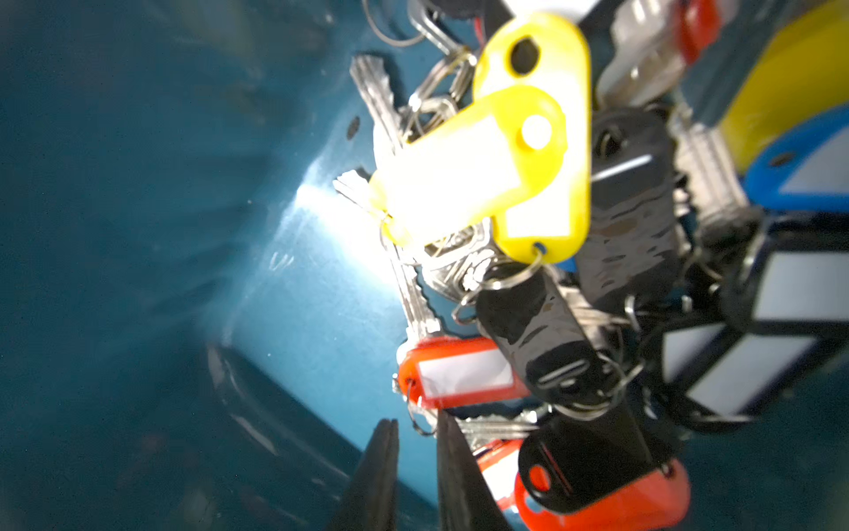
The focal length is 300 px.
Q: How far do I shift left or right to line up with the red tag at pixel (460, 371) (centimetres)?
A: 1.3 centimetres to the right or so.
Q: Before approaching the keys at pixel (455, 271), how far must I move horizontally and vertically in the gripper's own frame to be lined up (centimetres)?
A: The gripper should go 1.0 centimetres to the right and 4.6 centimetres up.
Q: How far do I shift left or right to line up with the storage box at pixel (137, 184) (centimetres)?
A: 5.1 centimetres to the left or so.
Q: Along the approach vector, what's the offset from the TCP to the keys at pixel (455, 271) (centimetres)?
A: About 1.6 centimetres, forward only.
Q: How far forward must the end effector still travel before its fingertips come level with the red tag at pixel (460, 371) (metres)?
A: 0.011 metres or so.
